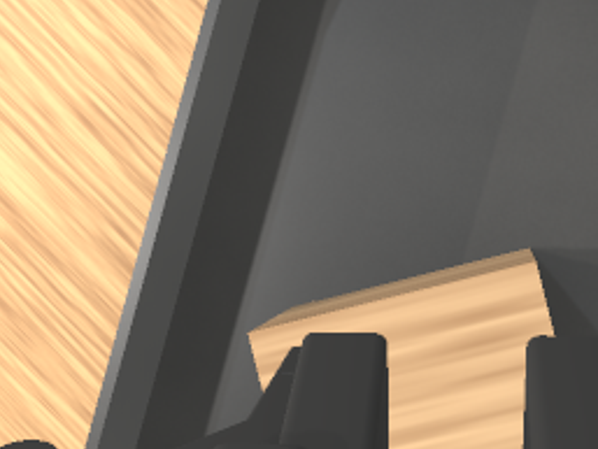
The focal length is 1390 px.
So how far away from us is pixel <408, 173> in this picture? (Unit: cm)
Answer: 26.6
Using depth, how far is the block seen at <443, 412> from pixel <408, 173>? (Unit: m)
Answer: 0.062
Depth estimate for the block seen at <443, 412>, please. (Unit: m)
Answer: 0.219
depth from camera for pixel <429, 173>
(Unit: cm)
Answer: 26.6
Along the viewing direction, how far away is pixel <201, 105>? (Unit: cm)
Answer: 24.7
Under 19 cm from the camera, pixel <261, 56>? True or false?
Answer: False.
